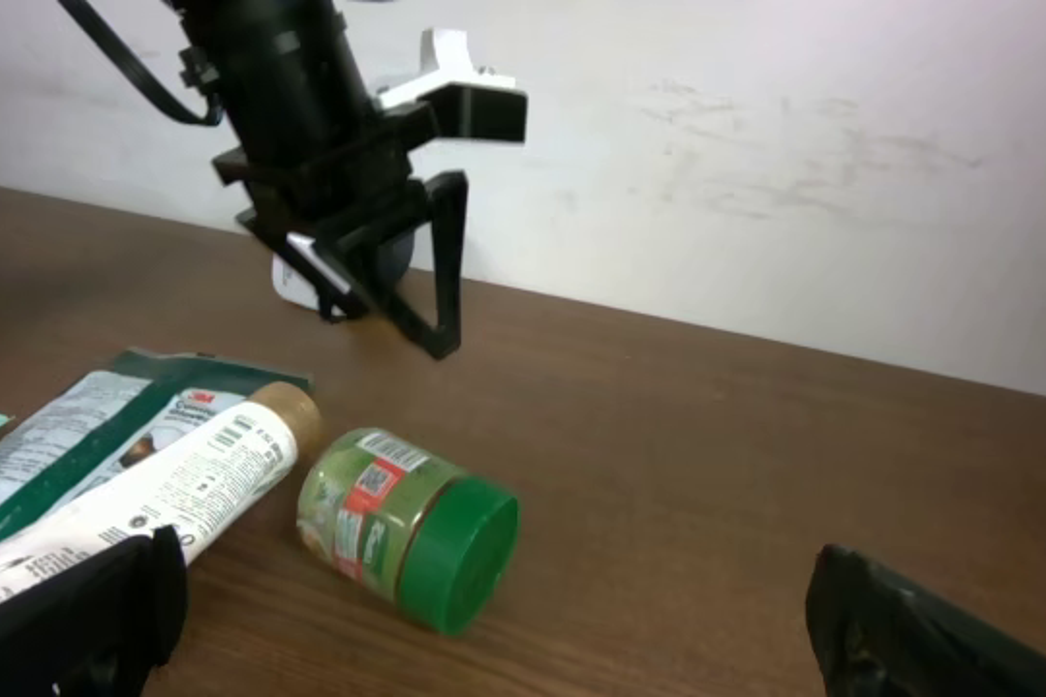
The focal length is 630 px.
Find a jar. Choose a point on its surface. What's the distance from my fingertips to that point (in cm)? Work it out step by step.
Where the fingertips would meet: at (479, 577), depth: about 9.5 cm
Jar: at (390, 521), depth: about 26.2 cm
Forward = object depth - fingertip depth = 26.2 - 9.5 = 16.7 cm
Right of the fingertips: about -3.7 cm
Down from the fingertips: about 3.8 cm
Total distance = sqrt(forward^2 + right^2 + down^2) = sqrt(16.7^2 + (-3.7)^2 + 3.8^2) = 17.5 cm
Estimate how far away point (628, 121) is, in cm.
55.2
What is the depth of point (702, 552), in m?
0.343
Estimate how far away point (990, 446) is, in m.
0.469
